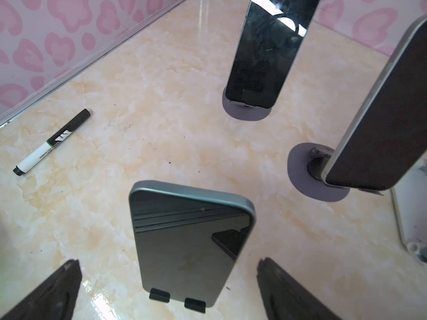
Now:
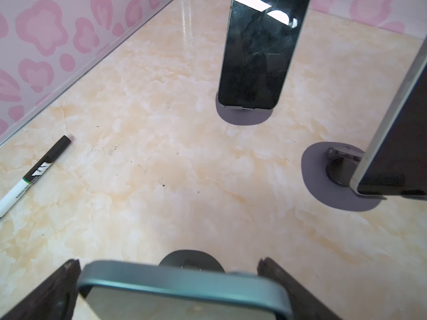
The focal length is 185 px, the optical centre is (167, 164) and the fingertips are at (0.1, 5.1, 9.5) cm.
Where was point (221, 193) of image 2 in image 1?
[218, 175]
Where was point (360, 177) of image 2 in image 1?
[329, 169]
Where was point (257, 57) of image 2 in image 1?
[262, 62]
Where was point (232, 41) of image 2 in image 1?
[244, 44]
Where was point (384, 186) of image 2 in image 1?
[345, 179]
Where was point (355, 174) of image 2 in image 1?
[325, 167]
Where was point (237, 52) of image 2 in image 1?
[248, 55]
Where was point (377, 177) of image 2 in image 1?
[342, 171]
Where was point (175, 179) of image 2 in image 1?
[180, 159]
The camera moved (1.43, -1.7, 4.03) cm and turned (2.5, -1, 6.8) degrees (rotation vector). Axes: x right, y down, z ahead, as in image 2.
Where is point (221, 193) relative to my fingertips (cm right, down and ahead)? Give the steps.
In image 1: (218, 175)
Lens distortion: small, but non-square pixels can throw off triangulation
Estimated depth ~ 23.4 cm
Right of the camera ~ 6.9 cm
Down from the camera ~ 3.5 cm
Offset = (right, down, depth) - fingertips = (6.9, 3.5, 23.4) - (0.1, 5.1, 9.5) = (6.8, -1.6, 13.9) cm
Would closing now pinch that exact spot? no
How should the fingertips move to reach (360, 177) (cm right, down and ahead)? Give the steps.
In image 1: (329, 169)
Lens distortion: small
Corrected for the turn = (329, 169) rotated by (-2.5, 1, -6.8) degrees = (335, 157)
Parallax in x = 335 - 360 = -25 px
Pixels from centre = 335 - 167 = 168 px
Depth = (focal length * move right - pixels from centre * move ahead) / parallax = (185 * 1.43 - 168 * 4.03) / (-25) = (264.55 - 677.04) / (-25) = -412.49 / (-25) = 16.5 cm
Right of the camera = (x - centre x) * depth / focal length = (360 - 167) * 16.5 / 185 = 17.2 cm
Down from the camera = (y - centre y) * depth / focal length = (177 - 164) * 16.5 / 185 = 1.2 cm
Offset = (right, down, depth) - fingertips = (17.2, 1.2, 16.5) - (0.1, 5.1, 9.5) = (17.1, -3.9, 7.0) cm
Would closing now pinch that exact spot? no
